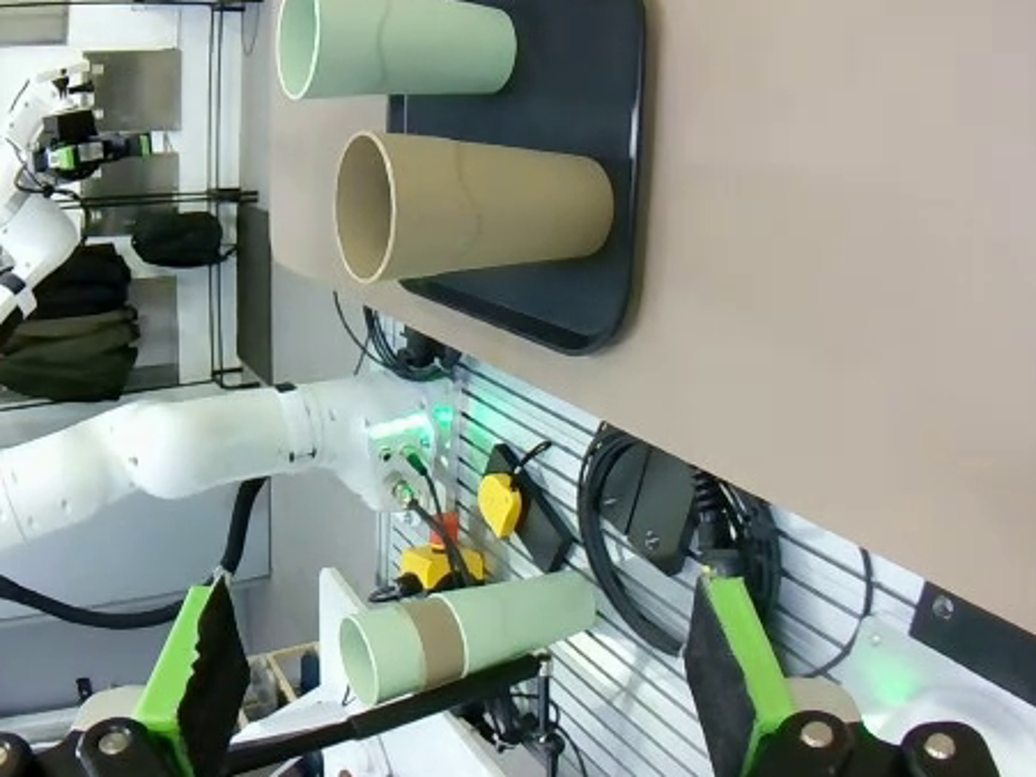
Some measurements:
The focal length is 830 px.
Input: Looking at the cup at <428, 208>, how wide is it? Roughly is fine.
Output: 7 cm
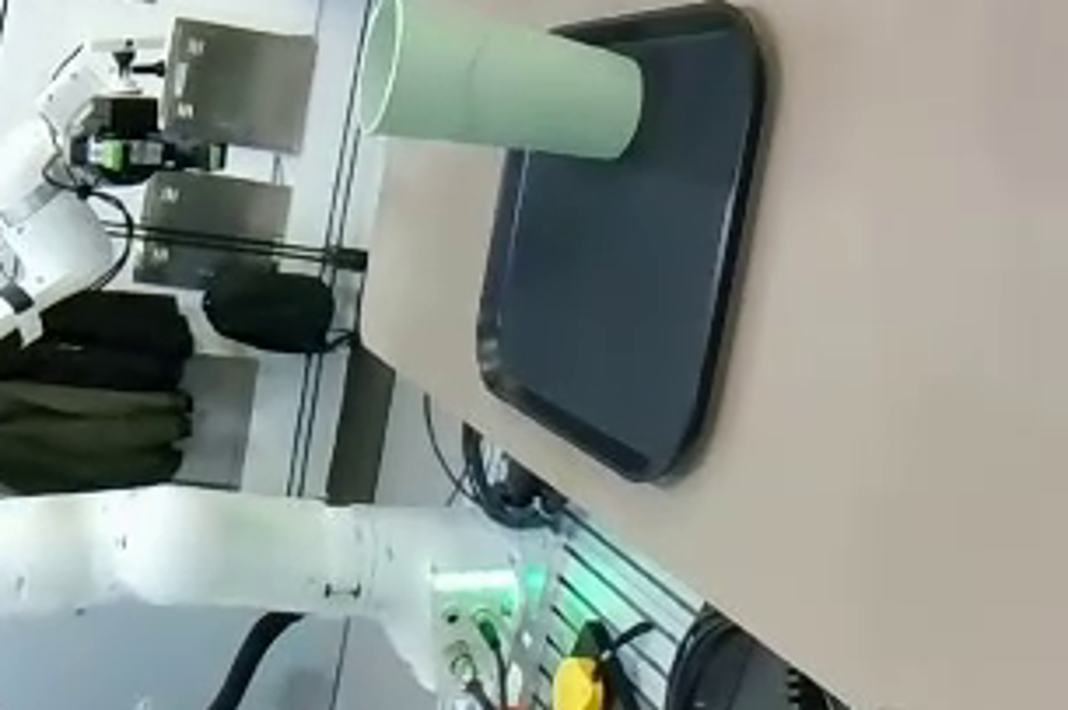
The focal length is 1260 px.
Input: Looking at the mint cup at <453, 75>, how wide is it? Roughly is fine.
Output: 7 cm
